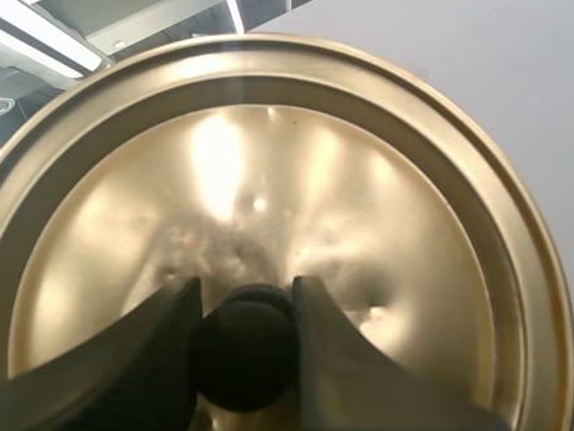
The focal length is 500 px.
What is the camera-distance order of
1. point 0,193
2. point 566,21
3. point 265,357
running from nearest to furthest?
point 265,357
point 0,193
point 566,21

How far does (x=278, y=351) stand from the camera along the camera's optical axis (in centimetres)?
11.7

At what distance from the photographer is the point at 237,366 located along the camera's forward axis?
117 mm

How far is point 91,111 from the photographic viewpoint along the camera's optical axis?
141 mm

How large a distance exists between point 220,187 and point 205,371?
0.051m

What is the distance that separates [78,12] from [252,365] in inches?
103.86

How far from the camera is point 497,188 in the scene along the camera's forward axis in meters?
0.137

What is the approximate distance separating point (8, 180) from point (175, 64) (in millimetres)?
57

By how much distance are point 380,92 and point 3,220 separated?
111mm

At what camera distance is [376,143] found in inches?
5.75

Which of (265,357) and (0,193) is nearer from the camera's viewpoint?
(265,357)

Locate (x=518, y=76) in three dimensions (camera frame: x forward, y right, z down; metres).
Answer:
(0.349, 0.169, -0.101)

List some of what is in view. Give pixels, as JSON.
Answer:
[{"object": "gold lid", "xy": [395, 242]}]

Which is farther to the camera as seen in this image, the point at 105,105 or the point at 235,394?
the point at 105,105

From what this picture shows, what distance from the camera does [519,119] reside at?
0.343m

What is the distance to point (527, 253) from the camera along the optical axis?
5.33 inches

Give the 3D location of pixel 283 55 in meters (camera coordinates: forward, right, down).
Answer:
(0.142, -0.001, -0.047)

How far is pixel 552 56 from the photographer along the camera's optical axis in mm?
349
